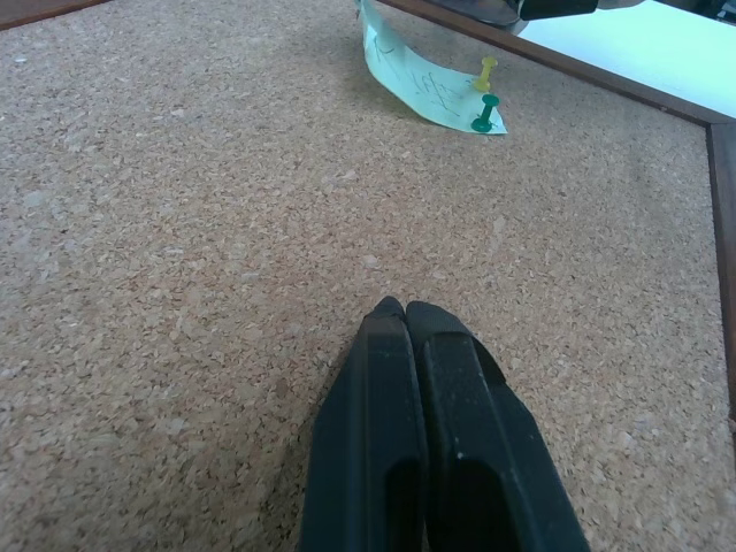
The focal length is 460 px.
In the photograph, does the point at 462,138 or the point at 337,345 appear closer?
the point at 337,345

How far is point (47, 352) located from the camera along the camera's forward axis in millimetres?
91

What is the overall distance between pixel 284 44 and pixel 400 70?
5.3 centimetres

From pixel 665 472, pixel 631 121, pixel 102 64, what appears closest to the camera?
pixel 665 472

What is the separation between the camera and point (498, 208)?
147 millimetres

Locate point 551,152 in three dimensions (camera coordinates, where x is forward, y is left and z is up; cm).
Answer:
(17.7, -7.2, 5.0)

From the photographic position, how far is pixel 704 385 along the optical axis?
11.5cm

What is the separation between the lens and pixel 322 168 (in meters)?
0.144

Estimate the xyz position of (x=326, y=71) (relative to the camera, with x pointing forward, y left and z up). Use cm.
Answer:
(18.6, 1.7, 8.5)

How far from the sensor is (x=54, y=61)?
0.156 metres

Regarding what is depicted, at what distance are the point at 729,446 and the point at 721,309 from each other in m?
0.048

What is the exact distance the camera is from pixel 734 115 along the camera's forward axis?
224 mm

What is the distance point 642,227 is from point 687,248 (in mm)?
16

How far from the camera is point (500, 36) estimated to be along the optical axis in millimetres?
242

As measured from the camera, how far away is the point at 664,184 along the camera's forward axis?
0.177 meters

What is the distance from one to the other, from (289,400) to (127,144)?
0.314ft

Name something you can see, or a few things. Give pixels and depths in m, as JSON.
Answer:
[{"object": "yellow pushpin", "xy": [484, 77], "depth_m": 0.198}, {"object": "green pushpin", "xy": [488, 112], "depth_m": 0.173}]

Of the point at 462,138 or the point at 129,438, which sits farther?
the point at 462,138
